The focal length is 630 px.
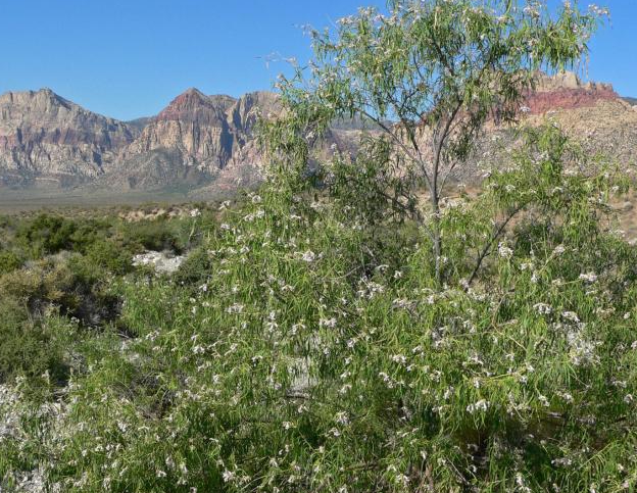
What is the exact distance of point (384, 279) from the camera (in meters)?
6.49

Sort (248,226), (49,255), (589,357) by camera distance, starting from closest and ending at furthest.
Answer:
(589,357) < (248,226) < (49,255)

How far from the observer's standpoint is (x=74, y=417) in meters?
6.21

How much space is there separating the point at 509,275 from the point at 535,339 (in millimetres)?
687

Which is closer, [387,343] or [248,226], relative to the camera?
[387,343]

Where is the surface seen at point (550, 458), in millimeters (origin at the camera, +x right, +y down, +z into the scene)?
(2032, 1858, 5523)

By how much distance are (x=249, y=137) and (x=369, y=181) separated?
5.04 ft

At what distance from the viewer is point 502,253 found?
4911 millimetres

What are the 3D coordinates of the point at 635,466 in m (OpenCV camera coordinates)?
(2.50, 1.74, 4.96)

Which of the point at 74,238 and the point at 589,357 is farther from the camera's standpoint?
the point at 74,238

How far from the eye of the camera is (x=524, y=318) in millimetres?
4609

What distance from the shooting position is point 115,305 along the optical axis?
18560 millimetres

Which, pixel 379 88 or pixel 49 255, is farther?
pixel 49 255

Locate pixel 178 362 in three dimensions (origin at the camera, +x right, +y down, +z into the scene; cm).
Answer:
(-129, 107, 587)

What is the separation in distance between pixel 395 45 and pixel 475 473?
4232mm

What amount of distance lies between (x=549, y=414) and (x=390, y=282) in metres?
2.03

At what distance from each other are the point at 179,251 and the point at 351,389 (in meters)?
29.1

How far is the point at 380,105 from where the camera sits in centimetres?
689

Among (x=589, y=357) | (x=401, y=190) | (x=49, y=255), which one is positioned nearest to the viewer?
(x=589, y=357)

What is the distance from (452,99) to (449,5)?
3.28 ft

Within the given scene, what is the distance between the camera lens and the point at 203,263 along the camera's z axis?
1906 cm

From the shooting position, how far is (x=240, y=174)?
7.26m

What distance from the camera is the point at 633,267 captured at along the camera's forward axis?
6995 millimetres
